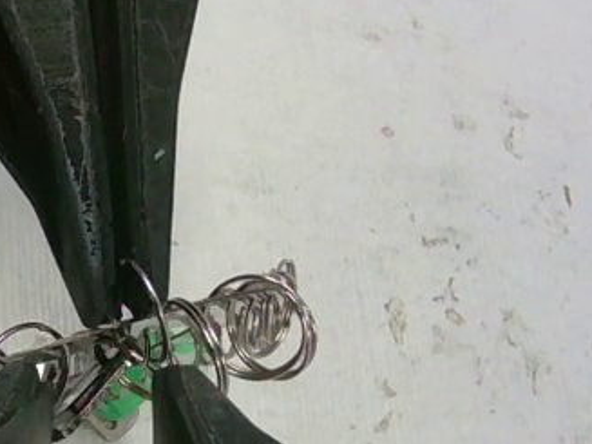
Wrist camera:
Estimate the camera's range to pixel (x=185, y=95). Use millimetres. Reply in plain English.
About 382 mm from the camera.
how far between pixel (x=140, y=357) and pixel (x=440, y=287)
Use millimetres. Reply in plain English.
Around 277 mm, point to point.
depth from camera for pixel (x=140, y=357)
Use millimetres. Reply in plain English.
Its depth is about 144 mm.
Between pixel (x=185, y=95) and pixel (x=348, y=303), how far is it? Use millimetres. Reply in plain English.
My estimate is 125 mm.
How far away from the viewer does pixel (x=109, y=321) sit? Use millimetres. Reply in plain English.
Roughly 139 mm.
